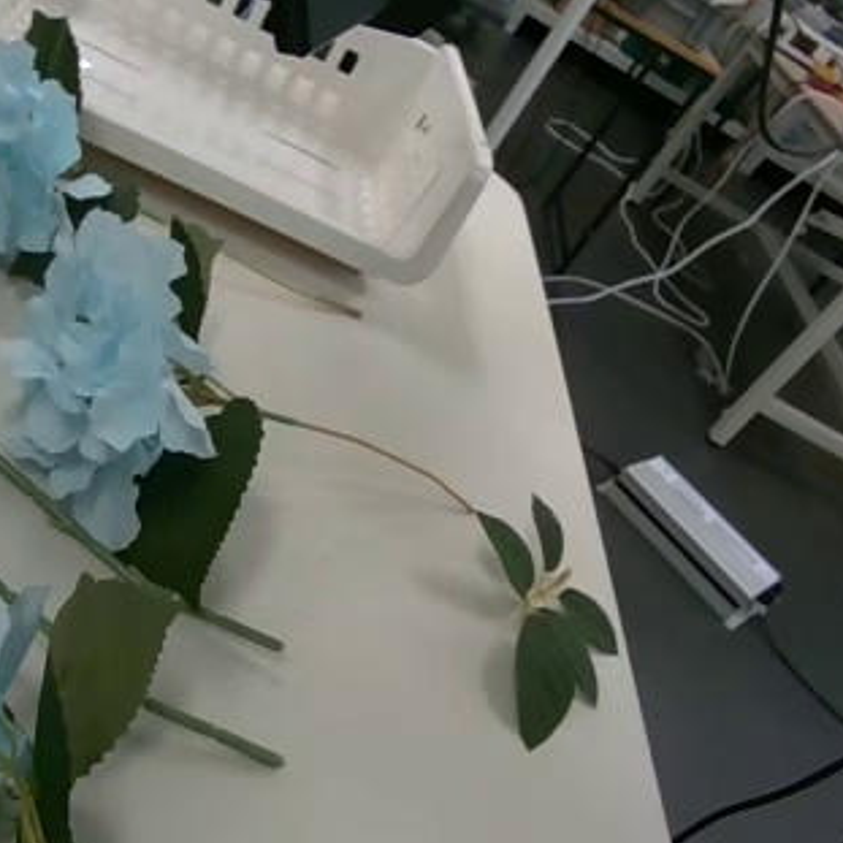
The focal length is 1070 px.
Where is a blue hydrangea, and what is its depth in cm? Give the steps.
Location: (96, 367)
Endpoints: (91, 215), (121, 547)
Apparent size = √((121 - 91)² + (547 - 215)²) = 333 px
Actual size ≈ 14.6 cm
Depth = focal length × actual size / apparent size = 1070 × 14.6 / 333 = 46.9 cm
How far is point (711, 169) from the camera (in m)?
4.055
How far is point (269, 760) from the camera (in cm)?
42.0
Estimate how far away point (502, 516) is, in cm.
63.0
